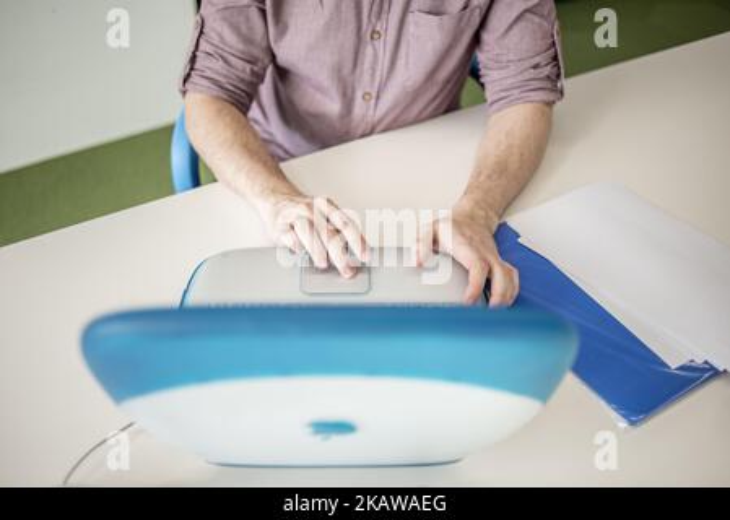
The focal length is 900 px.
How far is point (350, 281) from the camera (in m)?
0.805
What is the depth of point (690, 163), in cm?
107.8
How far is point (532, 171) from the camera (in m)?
1.049
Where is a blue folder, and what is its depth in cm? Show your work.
Position in the image: (602, 340)
Edges: (496, 239), (670, 402)
Size in pixels = √((670 - 496)² + (402 - 239)²) = 238 px
Real size ≈ 22.1 cm
Distance = focal length × real size / size in pixels = 900 × 22.1 / 238 = 83.6 cm
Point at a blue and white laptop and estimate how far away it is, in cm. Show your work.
Position in the image: (327, 366)
Edges: (88, 361), (566, 371)
Size in pixels = √((566 - 88)² + (371 - 361)²) = 478 px
Real size ≈ 31.4 cm
Distance = focal length × real size / size in pixels = 900 × 31.4 / 478 = 59.1 cm
